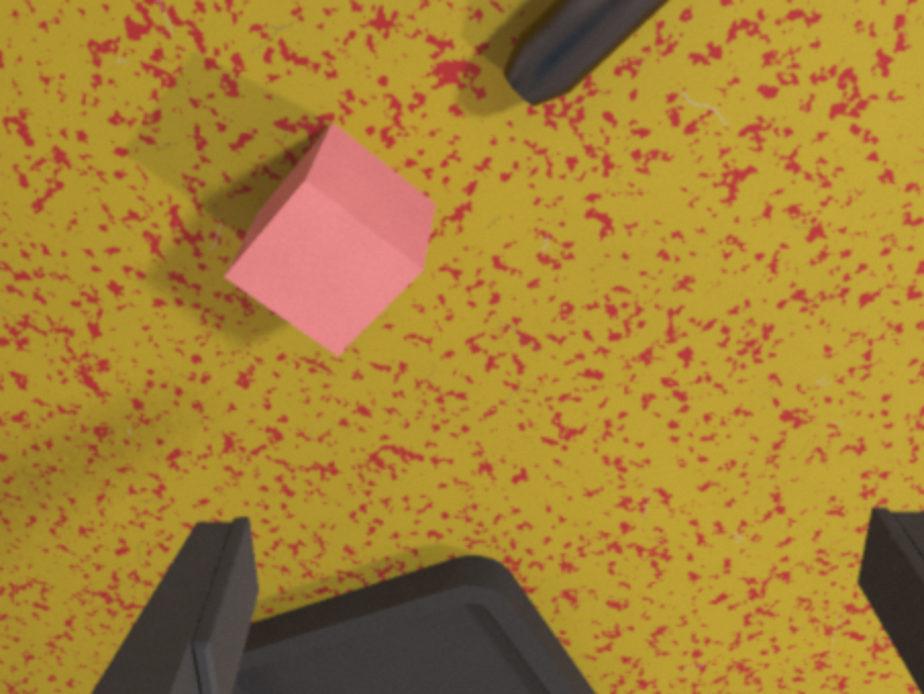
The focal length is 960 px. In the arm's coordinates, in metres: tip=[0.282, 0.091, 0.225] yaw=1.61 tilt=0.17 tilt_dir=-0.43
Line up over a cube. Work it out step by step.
Cube: at (335, 241)
Where the gripper would land: (545, 116)
Gap right in the picture ≈ -0.043 m
Gap up in the picture ≈ -0.015 m
Picture right, in the arm's axes = (cos(yaw), sin(yaw)) = (cos(1.61), sin(1.61)) = (-0.039, 0.999)
Picture up, in the arm's axes = (-sin(yaw), cos(yaw)) = (-0.999, -0.039)
Move = gap right * picture right + gap up * picture up = -0.043 * (-0.039, 0.999) + (-0.015) * (-0.999, -0.039) = (0.017, -0.042) m
Target = tip + move = (0.282, 0.091) + (0.017, -0.042) = (0.299, 0.049) m
Length of the move = sqrt(0.017^2 + (-0.042)^2) = 0.045 m
Lined up before moving (within 0.02 m)? 0.045 >= 0.02, so no
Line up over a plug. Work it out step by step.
Plug: at (610, 1)
Where the gripper would land: (545, 116)
Gap right in the picture ≈ 0.011 m
Gap up in the picture ≈ 0.029 m
Picture right, in the arm's axes = (cos(yaw), sin(yaw)) = (cos(1.61), sin(1.61)) = (-0.039, 0.999)
Picture up, in the arm's axes = (-sin(yaw), cos(yaw)) = (-0.999, -0.039)
Move = gap right * picture right + gap up * picture up = 0.011 * (-0.039, 0.999) + 0.029 * (-0.999, -0.039) = (-0.029, 0.010) m
Target = tip + move = (0.282, 0.091) + (-0.029, 0.010) = (0.253, 0.101) m
Length of the move = sqrt((-0.029)^2 + 0.010^2) = 0.031 m
Lined up before moving (within 0.02 m)? 0.031 >= 0.02, so no
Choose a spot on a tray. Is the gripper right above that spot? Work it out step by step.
Tray: at (417, 684)
Where the gripper would land: (545, 116)
Gap right in the picture ≈ -0.037 m
Gap up in the picture ≈ -0.196 m
Picture right, in the arm's axes = (cos(yaw), sin(yaw)) = (cos(1.61), sin(1.61)) = (-0.039, 0.999)
Picture up, in the arm's axes = (-sin(yaw), cos(yaw)) = (-0.999, -0.039)
Move = gap right * picture right + gap up * picture up = -0.037 * (-0.039, 0.999) + (-0.196) * (-0.999, -0.039) = (0.197, -0.029) m
Target = tip + move = (0.282, 0.091) + (0.197, -0.029) = (0.479, 0.062) m
Length of the move = sqrt(0.197^2 + (-0.029)^2) = 0.199 m
Lined up (within 0.02 m)? 0.199 >= 0.02, so no
